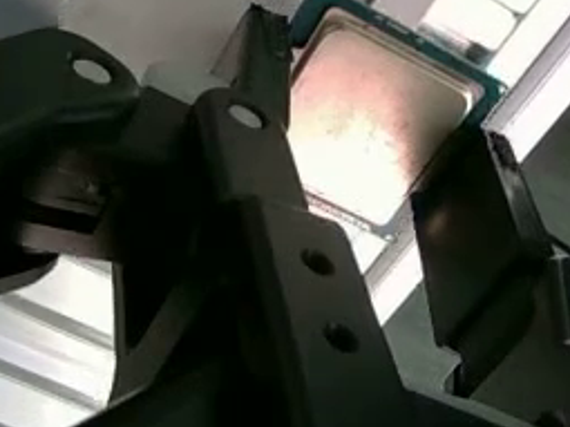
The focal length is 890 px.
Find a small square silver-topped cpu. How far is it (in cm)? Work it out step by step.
Position in the image: (381, 108)
Endpoints: (319, 197), (410, 44)
Size in the image = √((410 - 319)² + (197 - 44)²) = 178 px
True size ≈ 3.1 cm
Depth = focal length · true size / size in the image = 890 · 3.1 / 178 = 15.5 cm
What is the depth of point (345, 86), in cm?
14.7
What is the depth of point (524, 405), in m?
0.105
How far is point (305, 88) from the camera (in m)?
0.146
